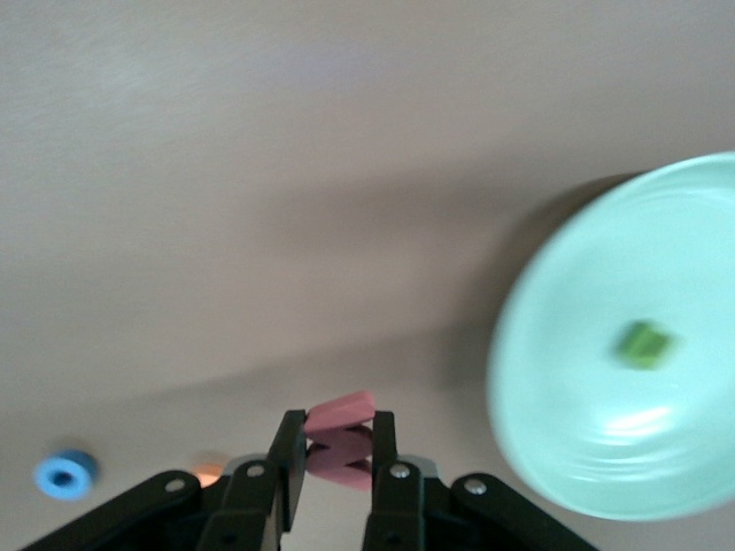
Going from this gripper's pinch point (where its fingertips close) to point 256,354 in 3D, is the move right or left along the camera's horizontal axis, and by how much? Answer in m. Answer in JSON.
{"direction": "left", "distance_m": 0.046}

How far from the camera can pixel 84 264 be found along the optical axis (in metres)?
0.200

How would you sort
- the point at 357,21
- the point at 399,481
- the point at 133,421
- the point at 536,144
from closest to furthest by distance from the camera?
1. the point at 399,481
2. the point at 357,21
3. the point at 536,144
4. the point at 133,421

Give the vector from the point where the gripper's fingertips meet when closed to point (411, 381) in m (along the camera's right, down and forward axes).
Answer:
(0.032, -0.005, 0.069)

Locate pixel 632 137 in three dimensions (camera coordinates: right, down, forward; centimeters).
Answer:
(12.3, -6.6, 20.7)

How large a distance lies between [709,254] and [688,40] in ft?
0.334

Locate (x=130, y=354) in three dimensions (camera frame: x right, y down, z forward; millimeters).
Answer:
(-116, 37, 214)

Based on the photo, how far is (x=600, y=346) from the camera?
0.233 meters

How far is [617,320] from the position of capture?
9.02 inches

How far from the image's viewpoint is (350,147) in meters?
0.196

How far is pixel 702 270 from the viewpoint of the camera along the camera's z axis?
22.6cm

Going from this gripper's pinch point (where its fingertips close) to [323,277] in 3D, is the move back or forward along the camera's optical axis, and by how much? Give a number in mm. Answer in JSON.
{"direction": "forward", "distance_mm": 48}

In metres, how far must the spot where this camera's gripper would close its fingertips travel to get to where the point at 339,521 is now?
0.124

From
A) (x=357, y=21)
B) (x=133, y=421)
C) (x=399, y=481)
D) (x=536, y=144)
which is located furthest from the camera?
(x=133, y=421)

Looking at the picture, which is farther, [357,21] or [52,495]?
[52,495]

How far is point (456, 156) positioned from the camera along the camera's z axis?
202 millimetres

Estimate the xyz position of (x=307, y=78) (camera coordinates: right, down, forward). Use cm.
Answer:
(-2.7, -8.4, 18.6)

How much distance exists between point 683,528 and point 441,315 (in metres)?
0.230

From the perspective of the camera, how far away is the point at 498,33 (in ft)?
0.618

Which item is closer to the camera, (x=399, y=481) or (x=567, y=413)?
(x=399, y=481)

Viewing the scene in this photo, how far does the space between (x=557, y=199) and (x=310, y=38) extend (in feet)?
0.436

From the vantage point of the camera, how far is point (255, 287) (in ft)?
0.690

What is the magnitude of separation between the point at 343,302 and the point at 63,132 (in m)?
0.140

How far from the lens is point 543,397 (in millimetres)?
236

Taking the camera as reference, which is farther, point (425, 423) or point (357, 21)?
point (425, 423)

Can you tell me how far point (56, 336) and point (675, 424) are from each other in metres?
0.333

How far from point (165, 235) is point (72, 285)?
0.163ft
